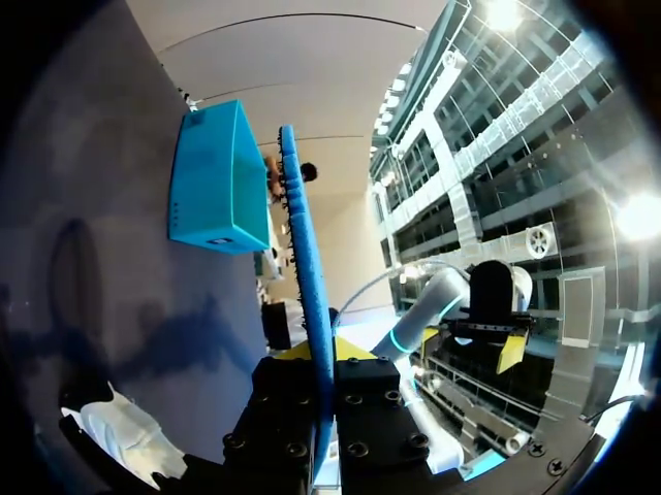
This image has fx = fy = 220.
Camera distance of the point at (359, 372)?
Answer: 0.07 m
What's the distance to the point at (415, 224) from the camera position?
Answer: 6.20 m
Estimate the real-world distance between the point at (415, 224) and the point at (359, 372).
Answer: 6.73 m
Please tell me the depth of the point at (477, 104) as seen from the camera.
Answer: 3.01 m
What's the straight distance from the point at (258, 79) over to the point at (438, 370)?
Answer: 7.59 m
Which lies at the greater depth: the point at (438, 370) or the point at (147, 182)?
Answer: the point at (438, 370)
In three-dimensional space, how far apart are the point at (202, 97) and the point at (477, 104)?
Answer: 4.94 m
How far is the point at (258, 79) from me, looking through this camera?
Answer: 1.26 m
